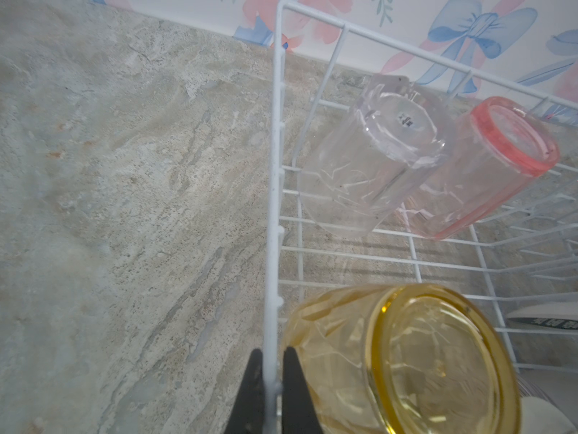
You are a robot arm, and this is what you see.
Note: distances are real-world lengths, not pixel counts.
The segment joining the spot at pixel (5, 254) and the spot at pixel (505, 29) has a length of 24.1 inches.
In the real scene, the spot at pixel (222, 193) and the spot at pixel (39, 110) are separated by 6.8 inches, point to point.
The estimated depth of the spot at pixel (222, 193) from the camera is 8.7 inches.
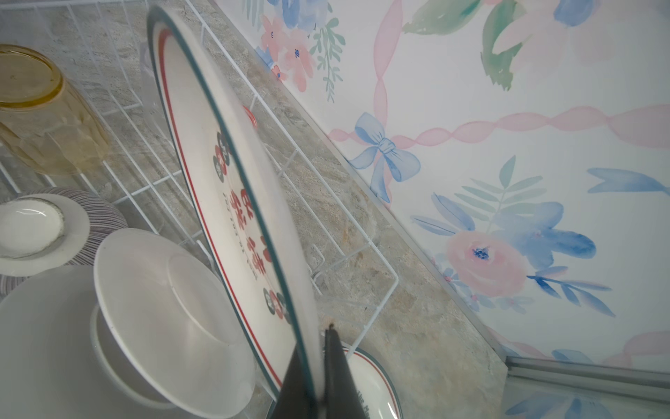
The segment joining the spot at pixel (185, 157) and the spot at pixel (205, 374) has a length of 5.7 inches.
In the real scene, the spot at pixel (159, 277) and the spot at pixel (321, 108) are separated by 16.1 inches, point to point.
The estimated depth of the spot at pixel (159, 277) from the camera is 7.3 inches.
